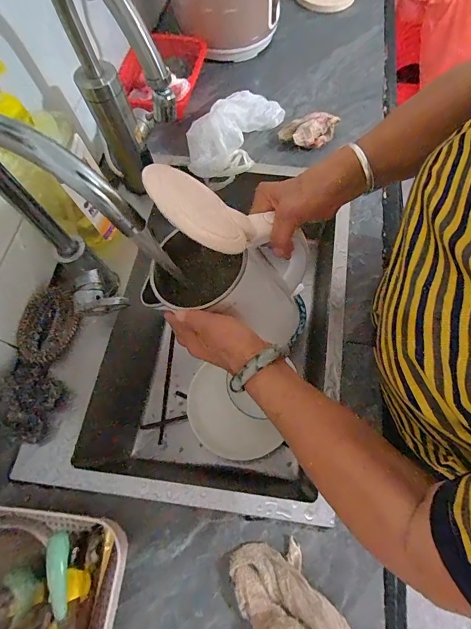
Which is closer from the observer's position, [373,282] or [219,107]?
[373,282]

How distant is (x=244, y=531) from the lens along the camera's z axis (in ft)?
1.48

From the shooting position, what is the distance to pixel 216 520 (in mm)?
458

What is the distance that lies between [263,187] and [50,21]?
22.59 inches

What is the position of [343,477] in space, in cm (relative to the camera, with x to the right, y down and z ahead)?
(8.6, 12.5, 26.8)

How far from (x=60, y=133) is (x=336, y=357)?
0.49 metres

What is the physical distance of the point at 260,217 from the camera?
39.3 centimetres

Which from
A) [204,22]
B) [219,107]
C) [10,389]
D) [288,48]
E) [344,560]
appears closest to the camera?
[344,560]

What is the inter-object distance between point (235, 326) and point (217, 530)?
27.8 centimetres

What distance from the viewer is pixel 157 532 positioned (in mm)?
464

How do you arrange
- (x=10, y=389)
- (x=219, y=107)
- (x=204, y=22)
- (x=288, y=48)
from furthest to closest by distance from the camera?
1. (x=288, y=48)
2. (x=204, y=22)
3. (x=219, y=107)
4. (x=10, y=389)

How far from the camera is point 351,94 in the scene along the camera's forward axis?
2.345 feet

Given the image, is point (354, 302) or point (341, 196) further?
point (354, 302)

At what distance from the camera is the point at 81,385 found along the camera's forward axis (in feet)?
1.78

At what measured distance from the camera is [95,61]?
47.1 centimetres

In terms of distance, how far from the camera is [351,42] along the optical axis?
779 mm

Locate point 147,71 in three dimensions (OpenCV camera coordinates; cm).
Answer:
(-9.2, -26.6, 38.4)

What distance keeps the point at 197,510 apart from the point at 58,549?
157 millimetres

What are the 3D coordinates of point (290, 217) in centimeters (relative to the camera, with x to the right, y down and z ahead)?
(6.3, -10.6, 36.8)

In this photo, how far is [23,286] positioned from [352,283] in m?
0.49

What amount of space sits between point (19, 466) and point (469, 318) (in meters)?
0.56

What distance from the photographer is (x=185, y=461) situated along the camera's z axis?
669 mm
